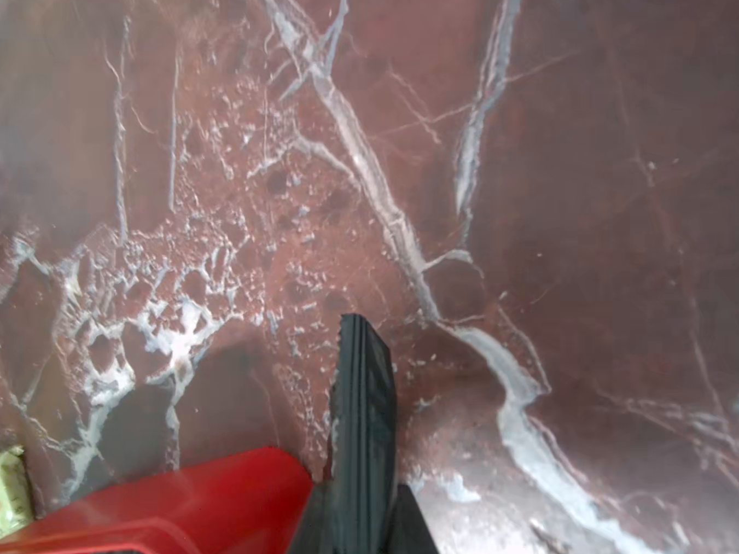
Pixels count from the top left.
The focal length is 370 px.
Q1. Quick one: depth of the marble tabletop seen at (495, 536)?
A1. About 4.6 inches

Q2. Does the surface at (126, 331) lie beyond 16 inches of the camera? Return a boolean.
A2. False

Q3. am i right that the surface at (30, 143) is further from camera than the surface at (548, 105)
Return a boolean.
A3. True

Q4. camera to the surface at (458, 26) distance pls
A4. About 4.7 inches

